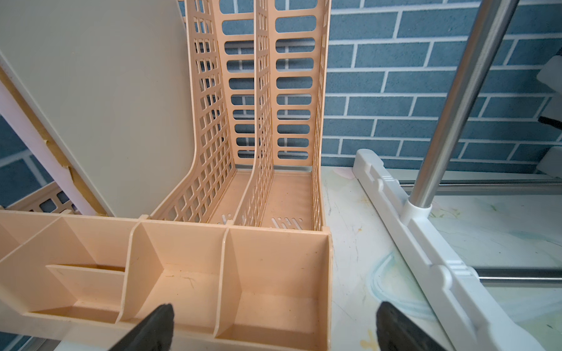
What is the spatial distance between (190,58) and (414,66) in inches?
14.50

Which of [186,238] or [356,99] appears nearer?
[186,238]

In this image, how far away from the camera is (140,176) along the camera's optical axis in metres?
0.221

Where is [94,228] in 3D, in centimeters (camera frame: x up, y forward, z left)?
(-4.6, 18.3, 17.1)

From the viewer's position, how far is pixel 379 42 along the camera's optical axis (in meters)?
0.368

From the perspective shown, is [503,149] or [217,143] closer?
[217,143]

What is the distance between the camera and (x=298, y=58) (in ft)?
1.224

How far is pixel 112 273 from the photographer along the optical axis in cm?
17.0

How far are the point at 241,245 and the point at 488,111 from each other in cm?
51.9

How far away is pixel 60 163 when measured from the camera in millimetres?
161

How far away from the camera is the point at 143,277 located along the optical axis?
17.9 centimetres

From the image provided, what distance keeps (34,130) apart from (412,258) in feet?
1.204

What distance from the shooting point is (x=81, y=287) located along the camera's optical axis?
0.601ft

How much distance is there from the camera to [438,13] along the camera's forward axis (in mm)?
350

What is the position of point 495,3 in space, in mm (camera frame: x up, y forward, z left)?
(122, 175, -163)

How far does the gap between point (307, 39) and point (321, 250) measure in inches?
12.93

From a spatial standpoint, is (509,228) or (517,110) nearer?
(509,228)

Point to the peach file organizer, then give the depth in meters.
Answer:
[273, 262], 0.181 meters
